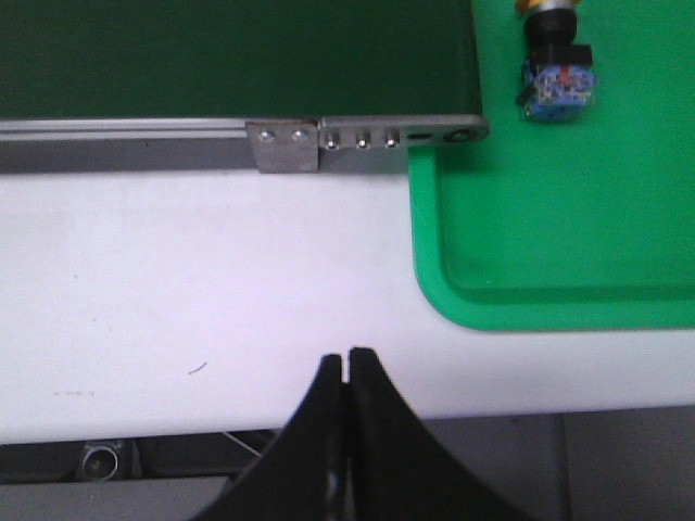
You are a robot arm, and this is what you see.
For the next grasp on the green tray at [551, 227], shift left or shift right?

right

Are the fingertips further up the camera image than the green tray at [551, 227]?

no

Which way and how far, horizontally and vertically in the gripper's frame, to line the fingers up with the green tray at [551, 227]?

right by 4.6 in and down by 1.0 in

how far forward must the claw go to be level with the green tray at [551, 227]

~7.6 in

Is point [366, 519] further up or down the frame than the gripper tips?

down

